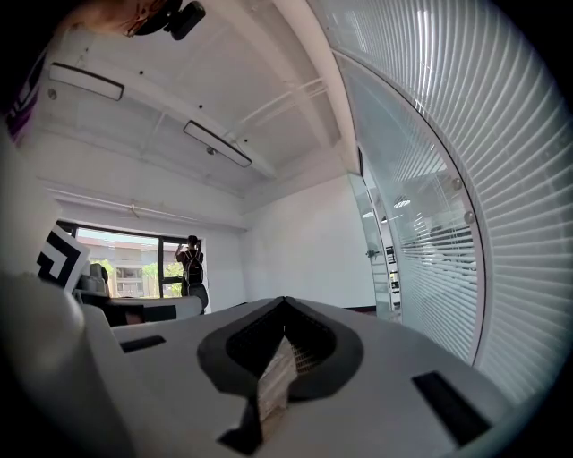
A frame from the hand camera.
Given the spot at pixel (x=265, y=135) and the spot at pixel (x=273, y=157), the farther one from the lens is the spot at pixel (x=273, y=157).
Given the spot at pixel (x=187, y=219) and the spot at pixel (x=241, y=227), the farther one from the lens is the spot at pixel (x=241, y=227).
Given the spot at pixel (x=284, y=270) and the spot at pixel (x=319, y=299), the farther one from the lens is the spot at pixel (x=284, y=270).
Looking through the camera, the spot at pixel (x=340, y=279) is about 221 cm away.
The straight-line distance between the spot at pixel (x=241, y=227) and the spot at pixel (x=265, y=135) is 212 cm.
